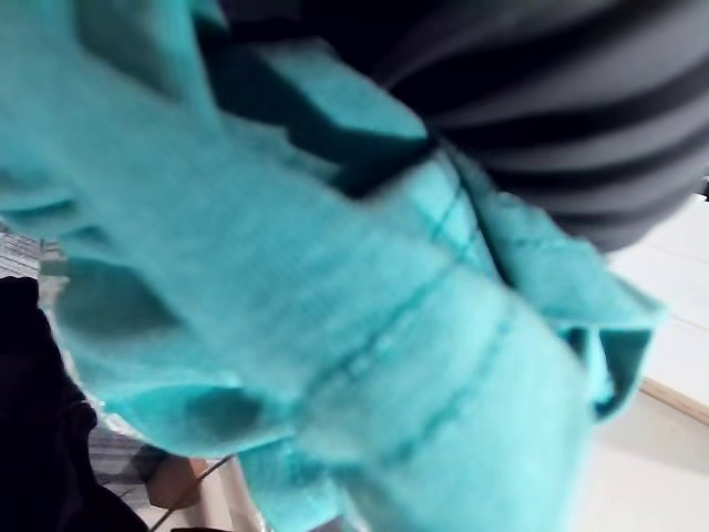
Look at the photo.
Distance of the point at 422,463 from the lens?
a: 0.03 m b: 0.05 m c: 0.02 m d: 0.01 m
b
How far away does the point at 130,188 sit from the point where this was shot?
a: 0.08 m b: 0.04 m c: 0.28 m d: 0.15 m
b
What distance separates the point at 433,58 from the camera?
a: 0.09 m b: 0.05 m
b
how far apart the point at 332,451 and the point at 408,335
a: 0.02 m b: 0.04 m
a
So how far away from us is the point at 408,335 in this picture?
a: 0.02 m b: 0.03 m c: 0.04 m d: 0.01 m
c
